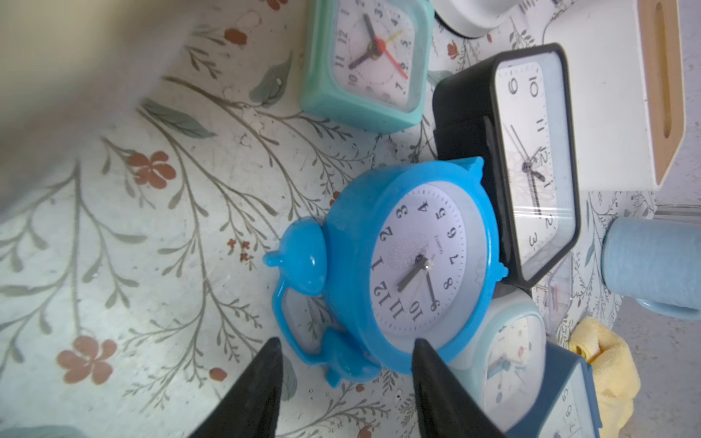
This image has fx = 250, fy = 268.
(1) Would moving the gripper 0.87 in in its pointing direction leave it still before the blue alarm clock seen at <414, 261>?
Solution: Yep
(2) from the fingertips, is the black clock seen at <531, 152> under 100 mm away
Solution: Nope
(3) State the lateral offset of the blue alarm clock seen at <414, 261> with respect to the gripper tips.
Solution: 3.6 cm right or so.
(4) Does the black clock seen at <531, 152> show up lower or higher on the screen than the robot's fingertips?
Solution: The black clock seen at <531, 152> is higher in the picture.
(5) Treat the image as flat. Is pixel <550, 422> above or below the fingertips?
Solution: Pixel <550, 422> appears below the fingertips in the image.
